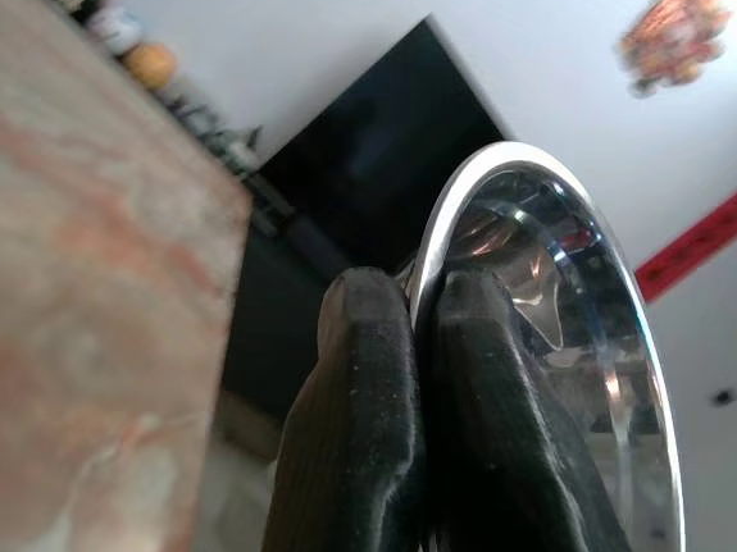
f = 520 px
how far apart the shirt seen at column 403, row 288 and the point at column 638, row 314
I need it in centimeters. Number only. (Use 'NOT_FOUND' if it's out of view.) NOT_FOUND
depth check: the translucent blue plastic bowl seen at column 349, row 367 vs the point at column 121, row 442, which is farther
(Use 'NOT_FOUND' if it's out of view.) NOT_FOUND
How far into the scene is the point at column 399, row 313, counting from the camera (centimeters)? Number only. 7.9
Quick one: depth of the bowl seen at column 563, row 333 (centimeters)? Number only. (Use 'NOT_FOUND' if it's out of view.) 18.1
